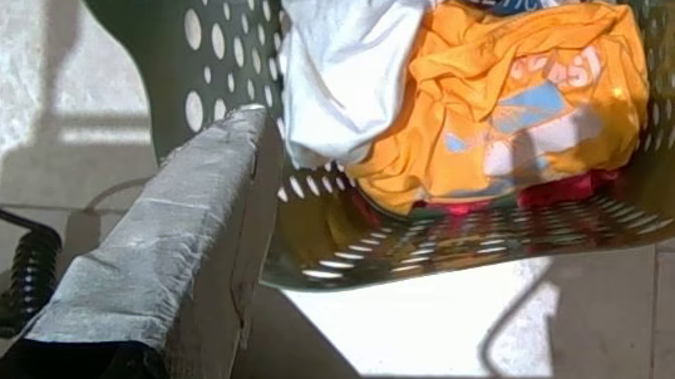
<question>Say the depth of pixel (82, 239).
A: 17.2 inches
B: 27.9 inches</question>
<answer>B</answer>
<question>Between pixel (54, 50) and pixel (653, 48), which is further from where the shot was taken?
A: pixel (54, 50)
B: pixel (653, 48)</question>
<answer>A</answer>
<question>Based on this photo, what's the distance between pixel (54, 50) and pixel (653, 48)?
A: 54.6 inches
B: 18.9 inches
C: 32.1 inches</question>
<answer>B</answer>
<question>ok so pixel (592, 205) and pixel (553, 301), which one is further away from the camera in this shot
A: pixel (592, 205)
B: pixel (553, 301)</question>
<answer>B</answer>
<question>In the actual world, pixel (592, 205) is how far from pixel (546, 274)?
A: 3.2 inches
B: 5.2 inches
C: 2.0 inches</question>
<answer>B</answer>
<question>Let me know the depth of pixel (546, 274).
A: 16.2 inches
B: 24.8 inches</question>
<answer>B</answer>
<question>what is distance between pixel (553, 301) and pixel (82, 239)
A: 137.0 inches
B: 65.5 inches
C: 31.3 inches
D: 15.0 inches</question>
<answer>D</answer>
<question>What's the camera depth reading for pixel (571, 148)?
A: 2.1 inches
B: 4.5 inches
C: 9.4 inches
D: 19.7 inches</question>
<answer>D</answer>
